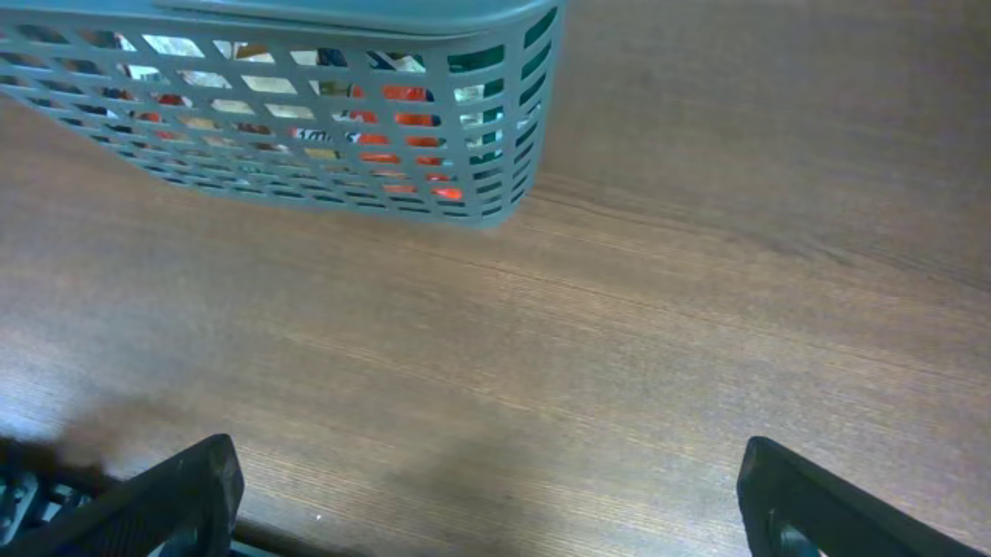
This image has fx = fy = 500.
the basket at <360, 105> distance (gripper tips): 8.4 in
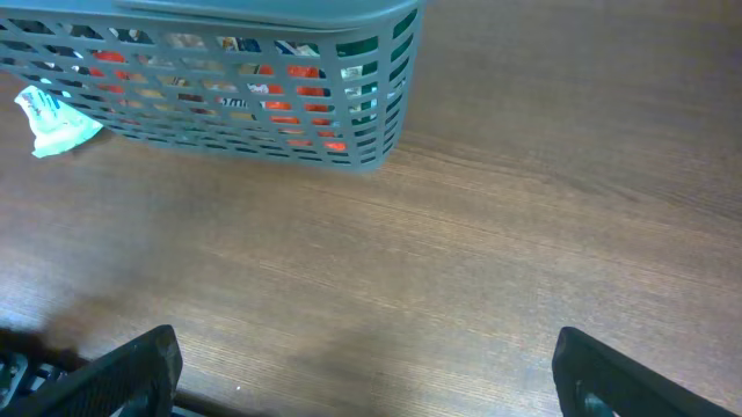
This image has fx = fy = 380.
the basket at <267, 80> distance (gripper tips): 8.5 in
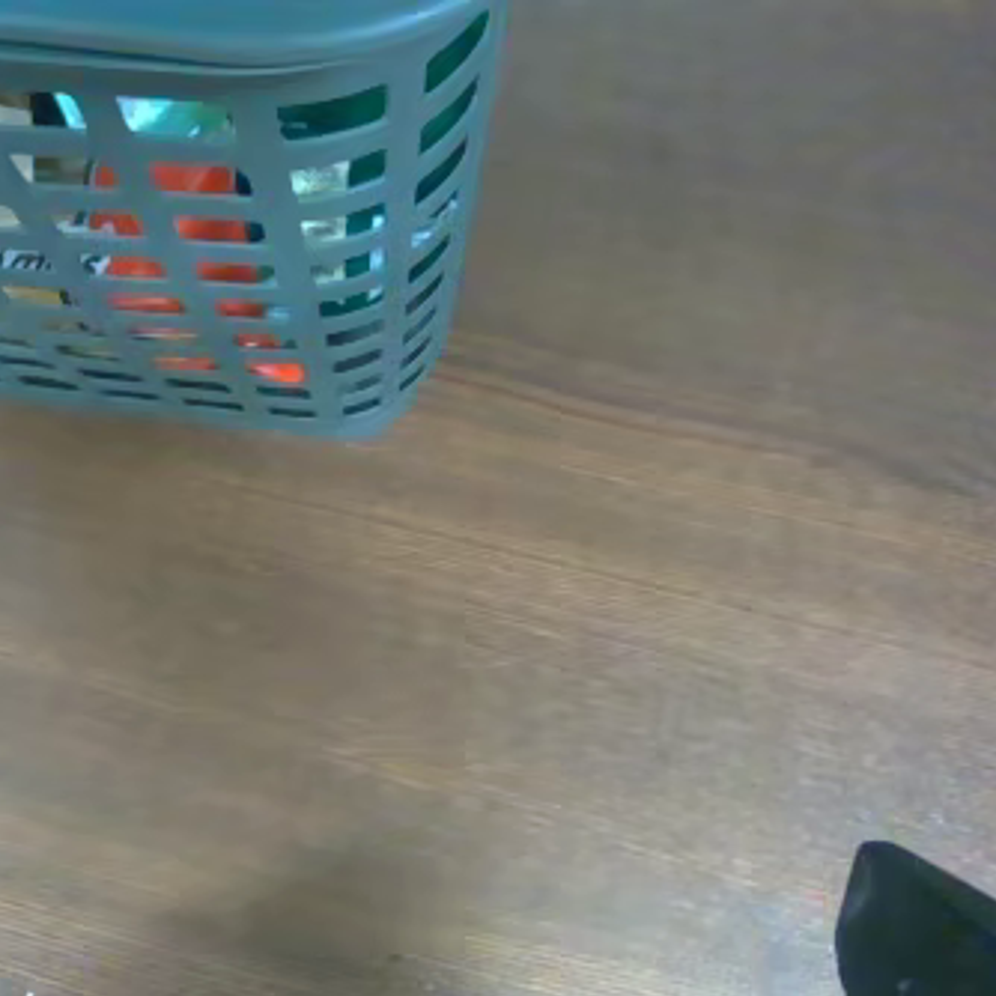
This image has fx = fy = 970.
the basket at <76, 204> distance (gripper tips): 8.6 in
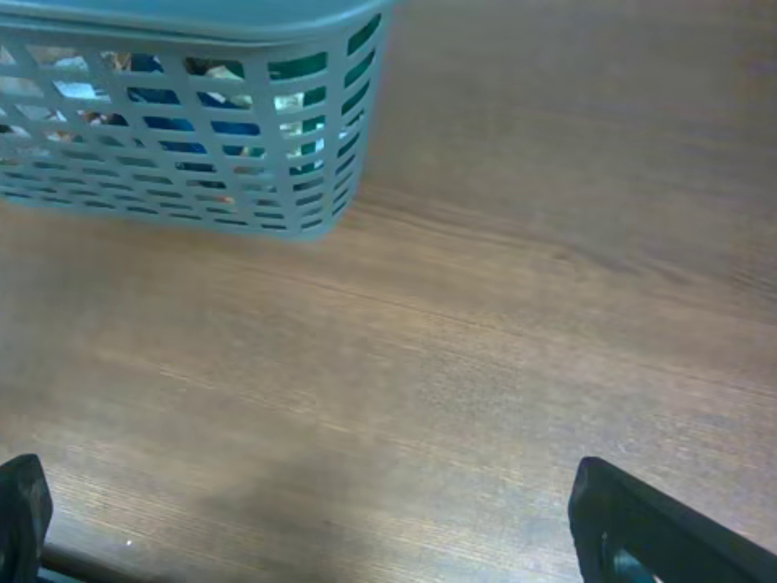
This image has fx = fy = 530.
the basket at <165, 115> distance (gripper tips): 8.7 in
